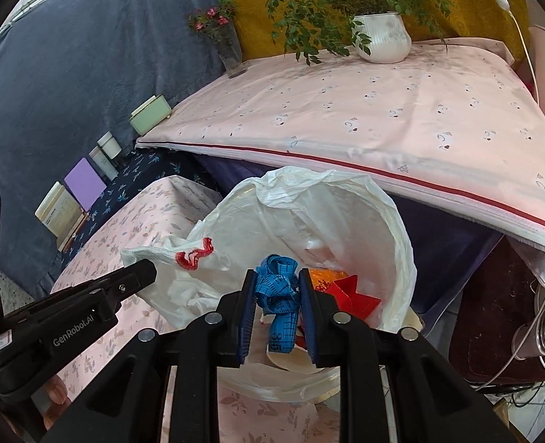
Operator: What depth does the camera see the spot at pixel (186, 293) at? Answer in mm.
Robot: Maybe 144mm.
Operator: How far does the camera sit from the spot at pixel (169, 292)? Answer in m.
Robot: Somewhere near 0.146m.
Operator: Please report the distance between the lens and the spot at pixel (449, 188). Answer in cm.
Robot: 16.3cm from the camera.
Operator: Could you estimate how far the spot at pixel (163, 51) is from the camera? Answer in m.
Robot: Depth: 0.786m.
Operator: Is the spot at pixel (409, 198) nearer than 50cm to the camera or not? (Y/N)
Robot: Y
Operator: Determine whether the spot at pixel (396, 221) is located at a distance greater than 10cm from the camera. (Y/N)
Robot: Y
